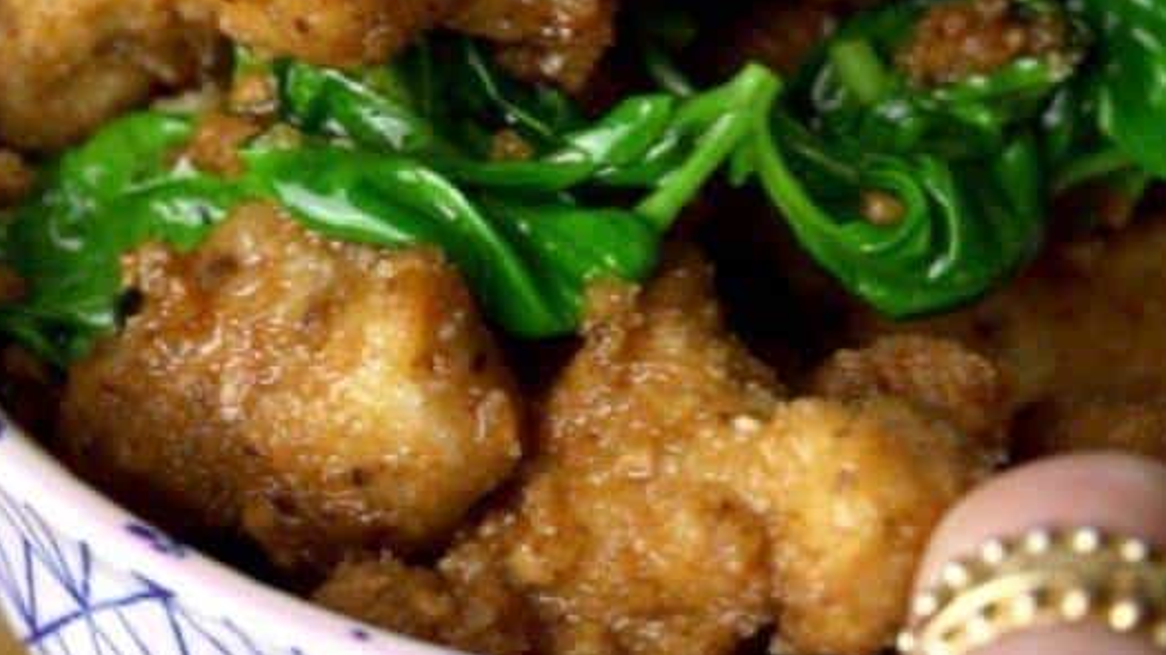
I need the length of the breaded chicken chunk at (702, 502).
(A) 0.04 m
(B) 0.05 m
(B) 0.05 m

Looking at this photo, is the gold ring at (1062, 598) or the breaded chicken chunk at (702, 502) farther from where the picture was taken?
(A) the gold ring
(B) the breaded chicken chunk
(B) the breaded chicken chunk

So how far is the gold ring at (1062, 598) from the breaded chicken chunk at (702, 502)?
(A) 0.05 m
(B) 0.07 m
(A) 0.05 m

